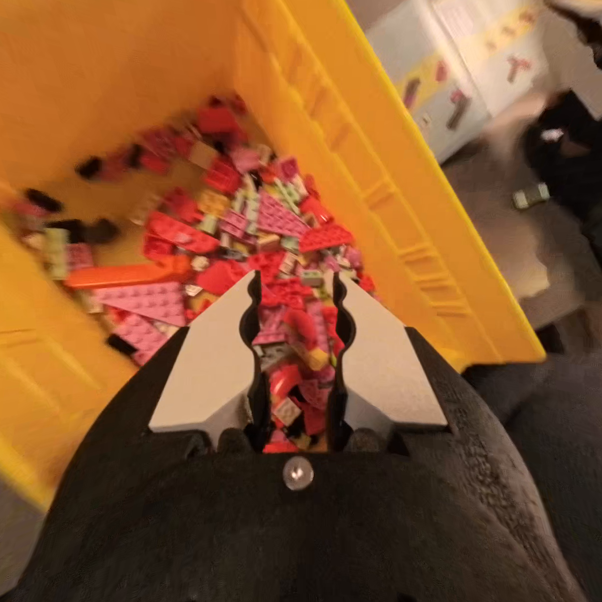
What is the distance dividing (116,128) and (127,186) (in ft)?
0.112

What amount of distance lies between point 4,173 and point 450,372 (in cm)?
24.0

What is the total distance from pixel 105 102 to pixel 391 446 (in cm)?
21.7

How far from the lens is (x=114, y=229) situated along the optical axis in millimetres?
169

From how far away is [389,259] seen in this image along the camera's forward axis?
191 millimetres

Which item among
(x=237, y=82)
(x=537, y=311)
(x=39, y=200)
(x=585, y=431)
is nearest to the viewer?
(x=39, y=200)

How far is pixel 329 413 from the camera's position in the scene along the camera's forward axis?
209 millimetres

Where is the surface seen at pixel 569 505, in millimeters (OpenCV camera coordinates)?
(208, 159, 196)

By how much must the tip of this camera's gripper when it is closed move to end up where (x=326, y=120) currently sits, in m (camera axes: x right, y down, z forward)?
(0.015, -0.095, 0.002)

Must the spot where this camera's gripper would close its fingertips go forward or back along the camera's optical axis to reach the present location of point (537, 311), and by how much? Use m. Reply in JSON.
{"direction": "forward", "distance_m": 0.148}

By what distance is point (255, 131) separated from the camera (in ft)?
0.662

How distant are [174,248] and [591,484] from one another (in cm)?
36.3

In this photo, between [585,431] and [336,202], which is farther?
[585,431]

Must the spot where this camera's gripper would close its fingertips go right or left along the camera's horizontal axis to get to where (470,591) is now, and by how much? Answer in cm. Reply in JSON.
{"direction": "right", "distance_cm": 2.5}

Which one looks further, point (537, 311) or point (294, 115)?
point (537, 311)

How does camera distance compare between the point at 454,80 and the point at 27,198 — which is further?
the point at 454,80

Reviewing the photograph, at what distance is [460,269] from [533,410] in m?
0.229

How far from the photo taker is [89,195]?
0.553 feet

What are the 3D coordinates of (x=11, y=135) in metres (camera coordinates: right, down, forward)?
(-0.149, -0.085, 0.130)

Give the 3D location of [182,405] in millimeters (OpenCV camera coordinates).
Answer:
(-31, 28, 67)

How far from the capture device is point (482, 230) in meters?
0.277

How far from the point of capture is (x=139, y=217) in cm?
17.6

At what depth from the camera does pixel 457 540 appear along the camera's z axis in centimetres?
4.2

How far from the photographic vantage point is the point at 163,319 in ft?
0.560

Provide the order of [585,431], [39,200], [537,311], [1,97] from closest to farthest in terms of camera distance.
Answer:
1. [1,97]
2. [39,200]
3. [585,431]
4. [537,311]

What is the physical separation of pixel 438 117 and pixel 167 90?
234 mm

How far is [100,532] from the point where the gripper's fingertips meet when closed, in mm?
127
